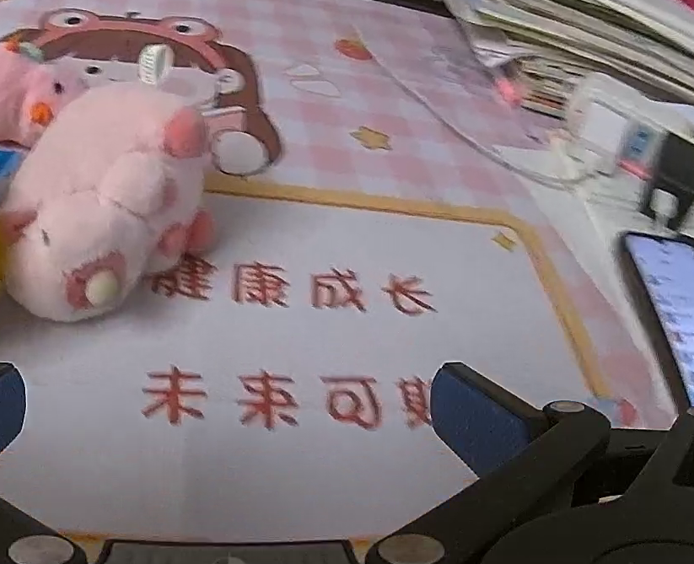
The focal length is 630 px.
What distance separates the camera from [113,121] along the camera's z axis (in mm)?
232

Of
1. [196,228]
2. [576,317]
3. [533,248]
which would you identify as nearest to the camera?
[196,228]

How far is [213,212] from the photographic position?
0.31 meters

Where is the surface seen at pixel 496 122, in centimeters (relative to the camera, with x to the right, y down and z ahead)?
(12.1, -12.2, 47.9)

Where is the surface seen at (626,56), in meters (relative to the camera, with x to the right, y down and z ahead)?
(0.243, -0.179, 0.470)

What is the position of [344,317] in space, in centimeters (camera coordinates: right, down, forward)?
(-0.1, 1.6, 29.1)

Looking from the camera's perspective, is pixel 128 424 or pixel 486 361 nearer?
pixel 128 424

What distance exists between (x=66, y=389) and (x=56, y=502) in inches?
1.88

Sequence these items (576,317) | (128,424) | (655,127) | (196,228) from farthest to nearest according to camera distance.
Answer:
(655,127)
(576,317)
(196,228)
(128,424)

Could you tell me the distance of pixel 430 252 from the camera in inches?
13.51

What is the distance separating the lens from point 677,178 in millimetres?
404

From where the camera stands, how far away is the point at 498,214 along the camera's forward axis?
0.39 metres

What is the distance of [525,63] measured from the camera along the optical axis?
49.5cm

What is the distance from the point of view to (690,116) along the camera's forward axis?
45.8 centimetres

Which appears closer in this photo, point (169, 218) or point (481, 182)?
point (169, 218)

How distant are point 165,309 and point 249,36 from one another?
29.5cm

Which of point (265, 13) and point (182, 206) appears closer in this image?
point (182, 206)

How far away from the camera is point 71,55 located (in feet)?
1.25

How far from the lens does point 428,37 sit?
1.884 ft

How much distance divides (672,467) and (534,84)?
1.576 ft

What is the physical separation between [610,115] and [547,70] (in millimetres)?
77

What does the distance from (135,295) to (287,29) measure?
0.33 m

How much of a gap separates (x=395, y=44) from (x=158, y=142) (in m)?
0.36
